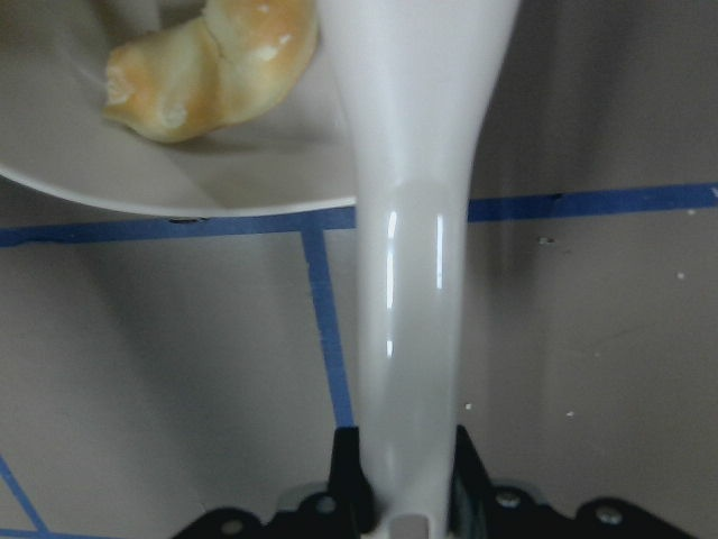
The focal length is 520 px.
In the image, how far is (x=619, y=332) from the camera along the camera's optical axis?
224 millimetres

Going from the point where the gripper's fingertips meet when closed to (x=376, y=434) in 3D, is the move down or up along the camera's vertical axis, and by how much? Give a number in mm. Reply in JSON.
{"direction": "up", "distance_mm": 19}

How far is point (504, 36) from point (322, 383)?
196mm

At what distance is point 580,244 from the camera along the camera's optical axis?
0.678 ft

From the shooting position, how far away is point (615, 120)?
0.182 m

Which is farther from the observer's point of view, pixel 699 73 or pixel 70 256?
pixel 70 256

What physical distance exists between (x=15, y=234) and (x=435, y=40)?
0.233 metres

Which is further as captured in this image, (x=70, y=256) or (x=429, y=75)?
(x=70, y=256)

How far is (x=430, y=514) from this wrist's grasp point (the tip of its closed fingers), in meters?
0.033

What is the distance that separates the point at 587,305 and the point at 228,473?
22.3 cm

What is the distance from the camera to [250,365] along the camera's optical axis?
0.264 meters

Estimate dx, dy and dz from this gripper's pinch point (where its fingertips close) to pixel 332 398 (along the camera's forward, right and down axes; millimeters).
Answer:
(107, -26, 7)

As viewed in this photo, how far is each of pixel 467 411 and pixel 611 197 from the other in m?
0.123

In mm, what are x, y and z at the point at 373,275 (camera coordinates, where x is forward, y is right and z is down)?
(114, 3, 1)

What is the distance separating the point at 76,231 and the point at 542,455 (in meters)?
0.252

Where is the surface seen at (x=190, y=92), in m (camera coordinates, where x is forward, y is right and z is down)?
(0.170, -0.055, -0.058)

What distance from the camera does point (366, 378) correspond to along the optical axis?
122mm

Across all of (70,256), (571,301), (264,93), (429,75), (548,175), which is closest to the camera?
(429,75)

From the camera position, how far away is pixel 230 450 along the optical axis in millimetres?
300

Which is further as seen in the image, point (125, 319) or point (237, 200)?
point (125, 319)

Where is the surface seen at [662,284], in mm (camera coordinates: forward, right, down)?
(210, 122, 5)

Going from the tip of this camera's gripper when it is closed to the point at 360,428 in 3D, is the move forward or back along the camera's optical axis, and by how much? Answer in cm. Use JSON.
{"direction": "back", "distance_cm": 3.2}

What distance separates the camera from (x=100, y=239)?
0.788 feet

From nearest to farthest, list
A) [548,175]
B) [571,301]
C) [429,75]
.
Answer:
[429,75] → [548,175] → [571,301]

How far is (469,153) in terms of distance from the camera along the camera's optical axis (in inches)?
4.28

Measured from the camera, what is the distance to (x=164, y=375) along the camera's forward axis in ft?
0.909

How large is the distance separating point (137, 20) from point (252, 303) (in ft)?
0.407
